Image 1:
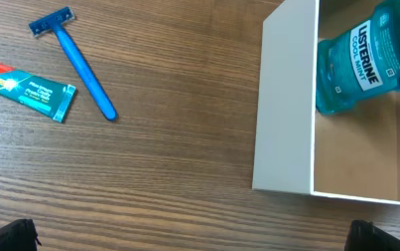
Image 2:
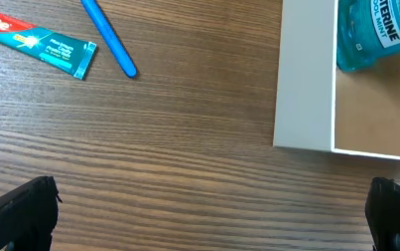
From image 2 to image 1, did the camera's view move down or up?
up
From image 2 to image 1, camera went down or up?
up
